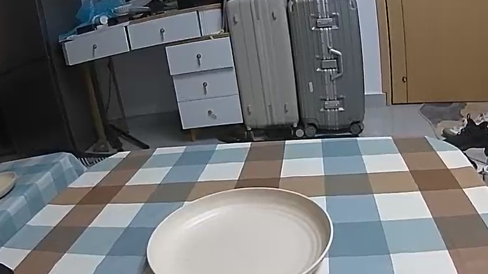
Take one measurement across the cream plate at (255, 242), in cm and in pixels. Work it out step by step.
Real size ≈ 19.7 cm
Edge pixels: (147, 257), (332, 233)
Apparent size = √((332 − 147)² + (257 − 233)²) = 187 px
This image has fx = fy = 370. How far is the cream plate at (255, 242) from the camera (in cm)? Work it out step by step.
Depth = focal length × real size ÷ apparent size = 370 × 19.7 ÷ 187 = 39.0 cm
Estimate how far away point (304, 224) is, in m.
0.421
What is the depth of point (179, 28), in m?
1.787
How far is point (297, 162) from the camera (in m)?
0.591
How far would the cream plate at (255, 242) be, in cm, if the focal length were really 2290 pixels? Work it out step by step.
Depth = focal length × real size ÷ apparent size = 2290 × 19.7 ÷ 187 = 241.2 cm
